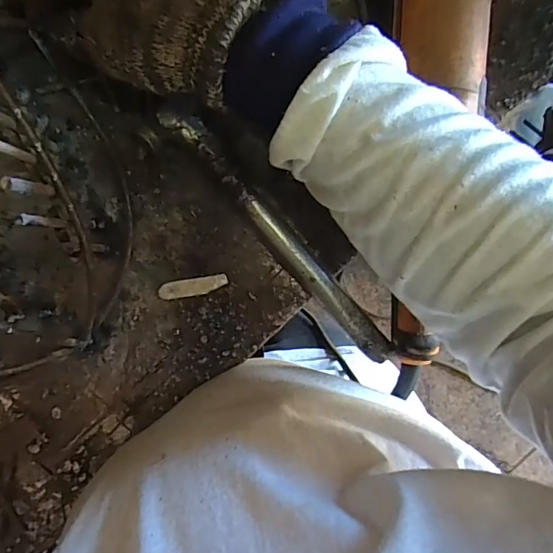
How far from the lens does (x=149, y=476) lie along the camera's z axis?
9.53 inches

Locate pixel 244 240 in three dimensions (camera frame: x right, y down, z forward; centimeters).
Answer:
(-2.3, -2.6, 33.9)

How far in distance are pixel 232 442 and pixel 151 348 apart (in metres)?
0.116

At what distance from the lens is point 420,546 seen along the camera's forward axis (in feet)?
0.586

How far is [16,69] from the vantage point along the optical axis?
1.019 feet

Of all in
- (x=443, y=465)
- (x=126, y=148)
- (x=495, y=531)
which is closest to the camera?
(x=495, y=531)

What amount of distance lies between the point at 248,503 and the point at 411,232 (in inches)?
5.90

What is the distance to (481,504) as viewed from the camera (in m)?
0.188

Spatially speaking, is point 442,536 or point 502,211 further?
point 502,211

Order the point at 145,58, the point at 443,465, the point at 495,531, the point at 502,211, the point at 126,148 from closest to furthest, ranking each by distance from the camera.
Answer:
the point at 495,531 → the point at 502,211 → the point at 145,58 → the point at 443,465 → the point at 126,148

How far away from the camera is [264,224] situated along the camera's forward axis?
1.047ft

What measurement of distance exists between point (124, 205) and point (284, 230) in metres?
0.113

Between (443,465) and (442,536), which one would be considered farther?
(443,465)

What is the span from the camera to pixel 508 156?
0.694 ft

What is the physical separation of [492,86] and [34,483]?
44.4 centimetres

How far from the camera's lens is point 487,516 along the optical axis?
183 mm

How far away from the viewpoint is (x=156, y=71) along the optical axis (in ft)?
0.766

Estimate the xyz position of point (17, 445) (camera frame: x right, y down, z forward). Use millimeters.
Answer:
(-178, 116, 317)

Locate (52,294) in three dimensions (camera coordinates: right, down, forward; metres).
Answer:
(-0.156, 0.013, 0.321)

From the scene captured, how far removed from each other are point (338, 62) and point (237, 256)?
6.51 inches

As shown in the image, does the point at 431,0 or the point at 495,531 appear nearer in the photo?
the point at 495,531

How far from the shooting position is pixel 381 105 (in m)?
0.213

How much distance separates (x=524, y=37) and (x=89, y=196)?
34.1cm
